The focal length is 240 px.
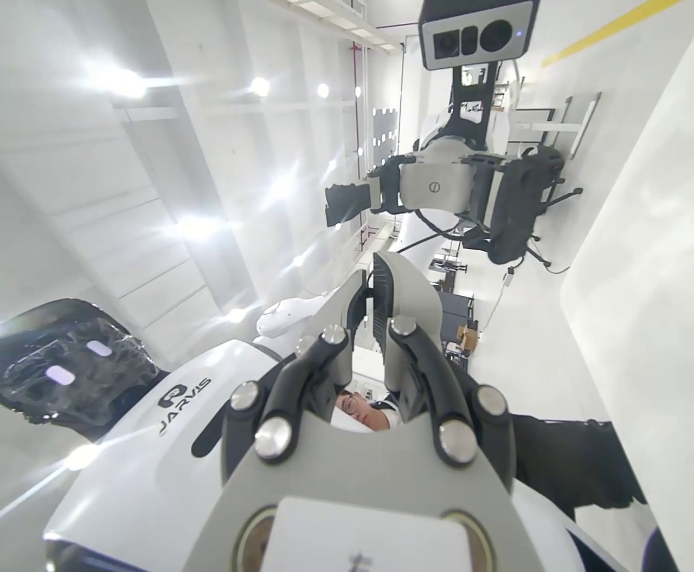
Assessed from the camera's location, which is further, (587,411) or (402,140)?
(402,140)

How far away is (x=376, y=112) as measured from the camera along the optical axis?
588.5 centimetres

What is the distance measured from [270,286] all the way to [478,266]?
4.301 metres

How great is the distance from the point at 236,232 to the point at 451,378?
159.92 inches

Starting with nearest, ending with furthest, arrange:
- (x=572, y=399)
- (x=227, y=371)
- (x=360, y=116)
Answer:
(x=227, y=371) → (x=572, y=399) → (x=360, y=116)

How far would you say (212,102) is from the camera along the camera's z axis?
3.062 meters

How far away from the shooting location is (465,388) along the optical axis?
0.075m

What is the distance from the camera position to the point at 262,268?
4073 mm

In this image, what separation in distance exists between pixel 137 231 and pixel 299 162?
262.6 centimetres

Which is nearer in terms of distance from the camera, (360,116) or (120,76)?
(120,76)

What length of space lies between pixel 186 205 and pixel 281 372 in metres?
3.812

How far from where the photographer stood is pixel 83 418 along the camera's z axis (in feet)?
1.220

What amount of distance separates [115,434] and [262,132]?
13.964 feet

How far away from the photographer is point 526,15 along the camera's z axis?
13.4 cm

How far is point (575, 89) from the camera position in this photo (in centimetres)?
239.6

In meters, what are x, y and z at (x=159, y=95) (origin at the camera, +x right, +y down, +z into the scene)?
(-2.251, -1.861, 2.606)

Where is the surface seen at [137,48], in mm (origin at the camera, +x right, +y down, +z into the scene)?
(-2227, -2119, 2321)

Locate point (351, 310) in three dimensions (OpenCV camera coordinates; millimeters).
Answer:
(-7, 17, 100)

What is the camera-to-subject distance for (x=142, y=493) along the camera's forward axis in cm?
26.2

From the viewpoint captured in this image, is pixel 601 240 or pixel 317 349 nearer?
pixel 317 349

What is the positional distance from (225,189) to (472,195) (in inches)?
154.26

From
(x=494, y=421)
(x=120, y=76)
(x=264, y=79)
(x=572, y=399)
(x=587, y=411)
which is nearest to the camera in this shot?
(x=494, y=421)

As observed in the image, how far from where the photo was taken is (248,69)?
10.957 ft
